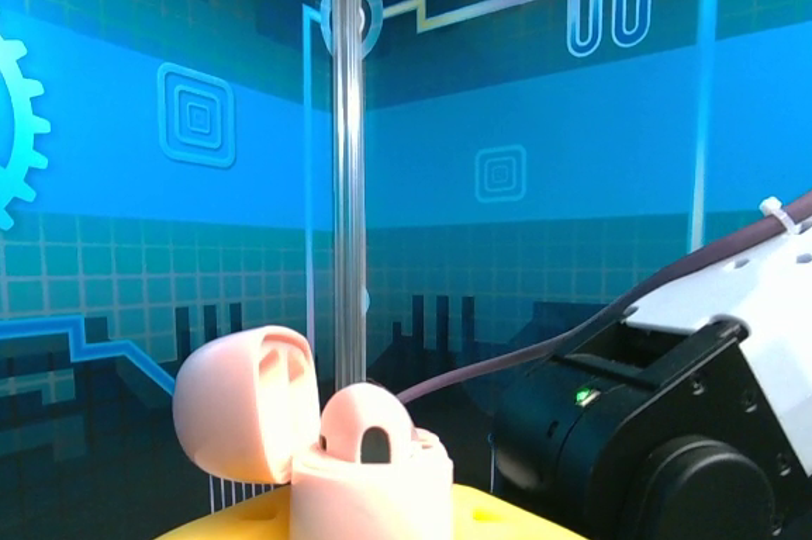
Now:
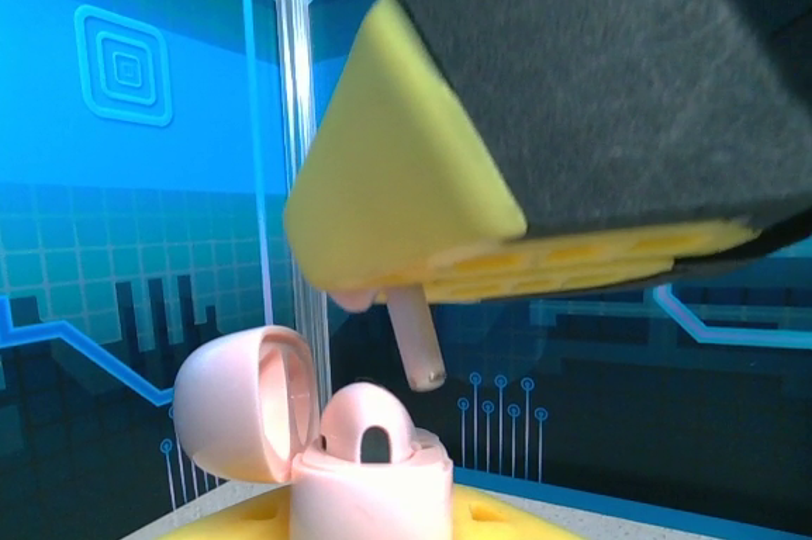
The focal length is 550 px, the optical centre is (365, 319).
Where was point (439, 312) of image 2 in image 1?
[474, 348]
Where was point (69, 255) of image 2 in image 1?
[137, 281]
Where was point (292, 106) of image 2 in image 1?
[342, 150]
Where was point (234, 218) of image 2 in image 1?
[284, 252]
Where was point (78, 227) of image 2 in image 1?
[146, 256]
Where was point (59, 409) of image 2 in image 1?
[119, 420]
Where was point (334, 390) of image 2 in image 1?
hidden
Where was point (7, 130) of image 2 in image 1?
[94, 170]
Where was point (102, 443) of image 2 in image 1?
[153, 454]
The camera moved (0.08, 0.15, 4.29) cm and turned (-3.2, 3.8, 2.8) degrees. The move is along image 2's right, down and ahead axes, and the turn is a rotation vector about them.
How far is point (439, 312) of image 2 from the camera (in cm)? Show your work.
In image 1: (474, 348)
Lens distortion: small
Corrected for the turn = (474, 348) rotated by (3.2, -3.8, -2.8) degrees = (437, 313)
Shift in x = 437 - 439 = -2 px, too small to triangulate
Depth: about 78.2 cm
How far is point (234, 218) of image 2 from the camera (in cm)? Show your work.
In image 1: (284, 252)
Lens distortion: small
Corrected for the turn = (284, 252) rotated by (3.2, -3.8, -2.8) degrees = (241, 225)
Shift in x = 241 - 234 = 7 px, too small to triangulate
Depth: about 76.5 cm
